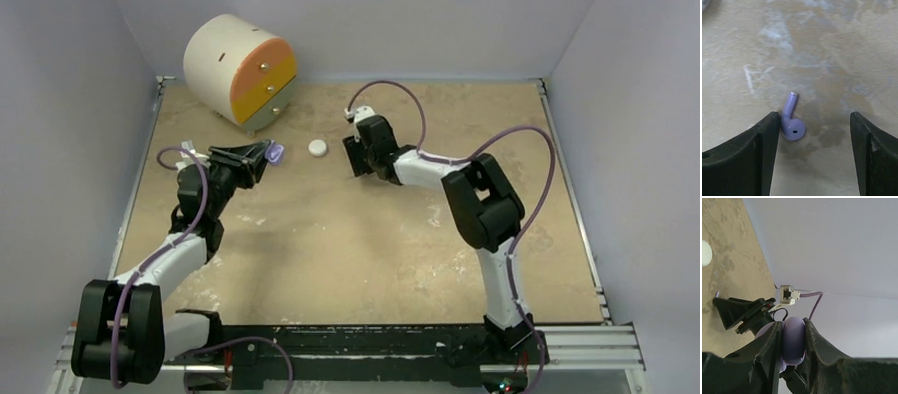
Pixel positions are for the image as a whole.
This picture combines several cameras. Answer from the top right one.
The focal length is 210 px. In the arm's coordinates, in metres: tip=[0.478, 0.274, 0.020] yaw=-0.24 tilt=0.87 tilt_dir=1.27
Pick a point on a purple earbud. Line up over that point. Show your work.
Purple earbud: at (792, 123)
Going straight down, the gripper lands at: (814, 115)
Gap right in the picture ≈ -0.015 m
Gap up in the picture ≈ -0.005 m
Picture right, in the arm's axes = (cos(yaw), sin(yaw)) = (cos(-0.24), sin(-0.24)) = (0.971, -0.238)
Picture up, in the arm's axes = (-sin(yaw), cos(yaw)) = (0.238, 0.971)
Move = gap right · picture right + gap up · picture up = -0.015 · (0.971, -0.238) + (-0.005) · (0.238, 0.971) = (-0.016, -0.001) m
Target = tip + move = (0.478, 0.274) + (-0.016, -0.001) = (0.462, 0.273) m
Distance to move = √((-0.016)² + (-0.001)²) = 0.016 m
Lined up before the move (within 0.02 m)? 0.016 < 0.02, so yes
